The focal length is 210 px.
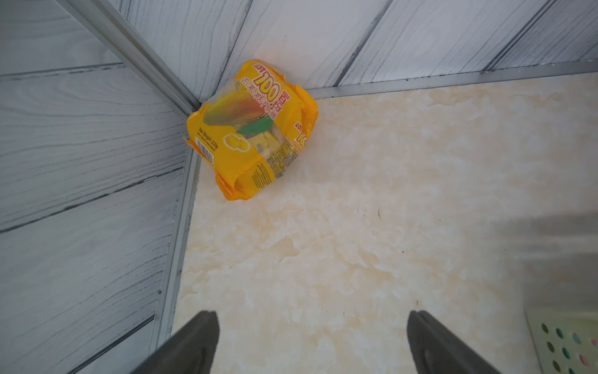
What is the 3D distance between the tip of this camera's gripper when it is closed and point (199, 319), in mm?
45

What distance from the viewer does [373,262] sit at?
0.869ft

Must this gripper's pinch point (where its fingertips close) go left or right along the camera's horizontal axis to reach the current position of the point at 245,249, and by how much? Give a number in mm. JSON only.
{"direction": "left", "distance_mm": 86}

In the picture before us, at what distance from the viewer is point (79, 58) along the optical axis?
9.98 inches

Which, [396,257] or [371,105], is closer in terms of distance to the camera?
[396,257]

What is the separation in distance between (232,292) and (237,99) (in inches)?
9.77

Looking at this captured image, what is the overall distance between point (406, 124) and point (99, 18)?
419 millimetres

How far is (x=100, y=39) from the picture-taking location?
27.3 cm

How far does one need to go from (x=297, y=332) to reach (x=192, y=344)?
21.5cm

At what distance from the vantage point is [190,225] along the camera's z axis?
0.321 metres

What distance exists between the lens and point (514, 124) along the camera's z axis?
11.09 inches

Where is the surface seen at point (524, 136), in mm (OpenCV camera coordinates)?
(288, -78, 276)

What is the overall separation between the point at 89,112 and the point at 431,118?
0.454 m

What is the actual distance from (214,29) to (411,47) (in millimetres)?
272

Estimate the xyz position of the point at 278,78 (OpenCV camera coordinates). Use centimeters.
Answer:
(-3.8, -15.6, 29.1)

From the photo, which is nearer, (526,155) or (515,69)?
(526,155)

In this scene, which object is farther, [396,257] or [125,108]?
[125,108]

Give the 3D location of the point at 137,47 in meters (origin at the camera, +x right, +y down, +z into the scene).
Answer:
(-0.240, -0.202, 0.298)

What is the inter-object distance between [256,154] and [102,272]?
0.242 meters

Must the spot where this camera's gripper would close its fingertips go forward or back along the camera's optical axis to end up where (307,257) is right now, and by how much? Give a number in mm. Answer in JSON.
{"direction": "forward", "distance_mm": 184}

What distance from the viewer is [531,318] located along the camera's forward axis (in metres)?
0.218

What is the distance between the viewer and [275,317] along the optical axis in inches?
10.48

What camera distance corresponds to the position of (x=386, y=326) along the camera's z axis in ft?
0.801

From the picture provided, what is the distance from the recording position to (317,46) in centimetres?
29.6

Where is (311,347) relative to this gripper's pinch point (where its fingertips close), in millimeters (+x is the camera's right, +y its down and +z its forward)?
(6, 117, 156)
